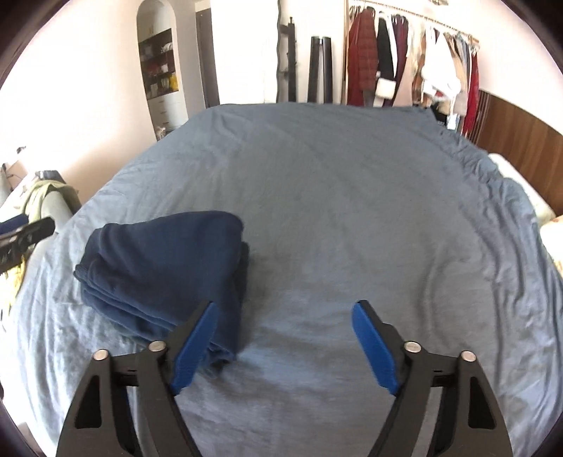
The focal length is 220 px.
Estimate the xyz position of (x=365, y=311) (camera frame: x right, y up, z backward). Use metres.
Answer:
(0.038, -0.032, -0.094)

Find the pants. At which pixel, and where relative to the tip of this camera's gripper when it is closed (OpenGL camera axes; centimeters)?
(165, 267), offset (-14.9, 0.5, -11.1)

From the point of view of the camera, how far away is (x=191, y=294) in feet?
0.75

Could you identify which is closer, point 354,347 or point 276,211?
point 354,347

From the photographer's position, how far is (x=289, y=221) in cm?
38.5

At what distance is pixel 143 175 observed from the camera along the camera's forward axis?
559mm

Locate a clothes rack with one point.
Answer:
(408,59)

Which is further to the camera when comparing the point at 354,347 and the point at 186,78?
the point at 186,78

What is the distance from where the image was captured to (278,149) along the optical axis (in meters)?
0.61

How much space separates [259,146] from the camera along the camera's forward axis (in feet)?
2.07

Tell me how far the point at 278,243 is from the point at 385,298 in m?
0.19

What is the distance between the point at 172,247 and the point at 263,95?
5.281 feet

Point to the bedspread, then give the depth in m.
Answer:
[352, 197], 0.437 m

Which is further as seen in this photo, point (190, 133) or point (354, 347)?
point (190, 133)

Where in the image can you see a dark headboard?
[520, 137]

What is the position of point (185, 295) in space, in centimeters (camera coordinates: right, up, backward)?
(-11.4, -6.0, -22.5)

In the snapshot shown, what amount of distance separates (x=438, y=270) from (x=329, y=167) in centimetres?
35.8

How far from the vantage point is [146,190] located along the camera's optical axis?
49.4 centimetres

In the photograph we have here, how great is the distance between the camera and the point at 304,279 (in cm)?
30.4

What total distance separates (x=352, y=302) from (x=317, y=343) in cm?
7.5

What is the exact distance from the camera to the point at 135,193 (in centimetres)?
48.7
